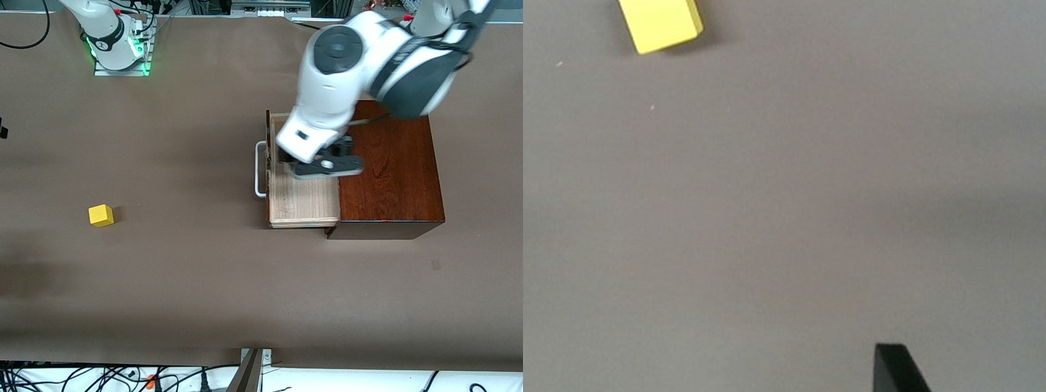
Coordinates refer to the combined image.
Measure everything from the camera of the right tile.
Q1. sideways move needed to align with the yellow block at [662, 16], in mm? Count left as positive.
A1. 46

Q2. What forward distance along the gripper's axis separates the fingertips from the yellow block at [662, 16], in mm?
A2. 334

